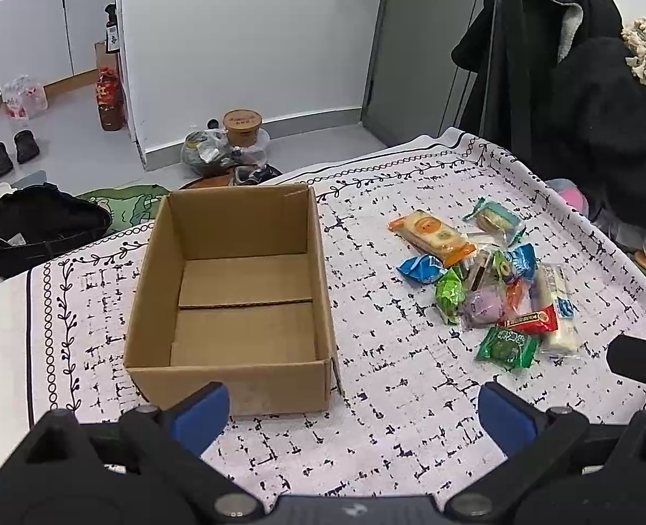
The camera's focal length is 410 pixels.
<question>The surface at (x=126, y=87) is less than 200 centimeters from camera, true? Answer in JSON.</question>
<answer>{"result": true}</answer>
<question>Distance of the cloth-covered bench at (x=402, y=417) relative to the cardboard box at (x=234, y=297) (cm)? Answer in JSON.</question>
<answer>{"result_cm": 20.7}</answer>
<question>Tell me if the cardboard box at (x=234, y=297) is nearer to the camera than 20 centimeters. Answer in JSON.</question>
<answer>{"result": false}</answer>
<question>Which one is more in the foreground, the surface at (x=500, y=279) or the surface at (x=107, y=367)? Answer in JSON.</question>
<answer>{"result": "surface at (x=107, y=367)"}</answer>
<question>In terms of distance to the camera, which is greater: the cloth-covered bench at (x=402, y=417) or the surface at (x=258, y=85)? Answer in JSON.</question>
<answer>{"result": "surface at (x=258, y=85)"}</answer>
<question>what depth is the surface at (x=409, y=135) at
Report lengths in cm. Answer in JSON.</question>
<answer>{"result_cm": 146.6}</answer>
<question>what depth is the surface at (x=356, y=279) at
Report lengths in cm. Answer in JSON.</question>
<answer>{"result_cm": 44.6}</answer>
